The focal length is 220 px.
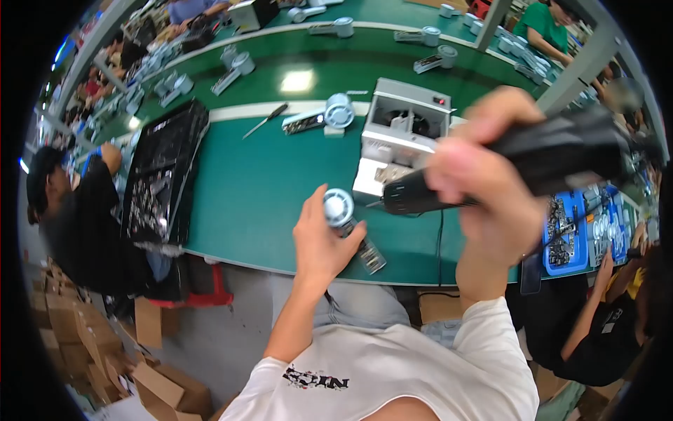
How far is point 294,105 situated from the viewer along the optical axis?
468 millimetres

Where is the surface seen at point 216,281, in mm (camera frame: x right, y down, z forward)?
(-705, 367, 949)

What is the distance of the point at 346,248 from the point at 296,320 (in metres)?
0.148

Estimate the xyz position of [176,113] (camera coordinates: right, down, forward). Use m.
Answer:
(-0.520, -0.301, 0.440)

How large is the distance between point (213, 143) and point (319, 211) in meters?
0.374

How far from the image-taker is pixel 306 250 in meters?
0.301

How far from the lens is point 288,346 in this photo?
32.4cm

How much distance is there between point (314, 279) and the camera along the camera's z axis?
30.0 centimetres

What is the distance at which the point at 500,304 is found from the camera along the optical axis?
0.244 meters

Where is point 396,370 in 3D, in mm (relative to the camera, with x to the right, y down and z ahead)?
(72, 237, 255)

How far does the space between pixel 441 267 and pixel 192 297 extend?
1059mm

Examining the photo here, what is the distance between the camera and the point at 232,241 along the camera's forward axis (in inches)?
15.74

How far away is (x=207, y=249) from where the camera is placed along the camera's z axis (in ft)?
1.312

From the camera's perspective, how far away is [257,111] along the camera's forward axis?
0.467m

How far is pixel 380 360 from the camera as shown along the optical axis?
296 mm
